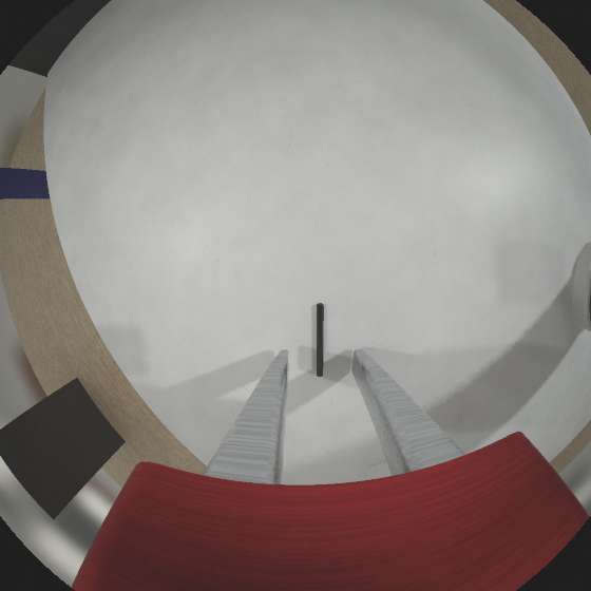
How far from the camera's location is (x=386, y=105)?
10.2 centimetres

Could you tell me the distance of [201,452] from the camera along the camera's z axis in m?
0.192

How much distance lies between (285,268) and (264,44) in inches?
7.05

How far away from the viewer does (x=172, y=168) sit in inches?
5.10

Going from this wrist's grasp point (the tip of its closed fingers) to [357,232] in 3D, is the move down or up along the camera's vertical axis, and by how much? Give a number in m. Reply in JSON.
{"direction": "up", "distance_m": 0.077}

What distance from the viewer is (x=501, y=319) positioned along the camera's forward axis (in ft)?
0.394

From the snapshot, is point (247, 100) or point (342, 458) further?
point (342, 458)

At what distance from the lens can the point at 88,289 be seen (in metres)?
0.167

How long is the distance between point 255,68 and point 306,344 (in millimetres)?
201

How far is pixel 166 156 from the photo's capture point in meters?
0.128

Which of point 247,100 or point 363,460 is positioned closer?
point 247,100

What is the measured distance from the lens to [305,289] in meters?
0.136

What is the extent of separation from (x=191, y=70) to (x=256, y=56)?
0.187 feet

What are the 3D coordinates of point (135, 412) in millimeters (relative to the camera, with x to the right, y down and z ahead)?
(-1181, 861, 1251)

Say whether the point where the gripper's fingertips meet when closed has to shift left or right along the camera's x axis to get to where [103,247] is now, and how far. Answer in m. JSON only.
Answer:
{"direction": "left", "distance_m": 0.189}

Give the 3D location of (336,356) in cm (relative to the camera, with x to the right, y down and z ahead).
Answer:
(2.6, 3.9, 14.3)

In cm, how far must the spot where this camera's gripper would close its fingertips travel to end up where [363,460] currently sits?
12.1

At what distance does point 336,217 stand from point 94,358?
1.946 meters

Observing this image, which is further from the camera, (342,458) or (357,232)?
(342,458)

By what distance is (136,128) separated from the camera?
124mm

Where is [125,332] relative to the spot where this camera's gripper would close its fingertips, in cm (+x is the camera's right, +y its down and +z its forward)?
(-17.3, -0.6, 3.1)

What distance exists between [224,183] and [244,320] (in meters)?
0.090

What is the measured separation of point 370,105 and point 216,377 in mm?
219

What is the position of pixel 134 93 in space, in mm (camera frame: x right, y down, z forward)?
(-151, -190, 116)

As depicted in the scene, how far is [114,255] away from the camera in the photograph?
0.153 meters
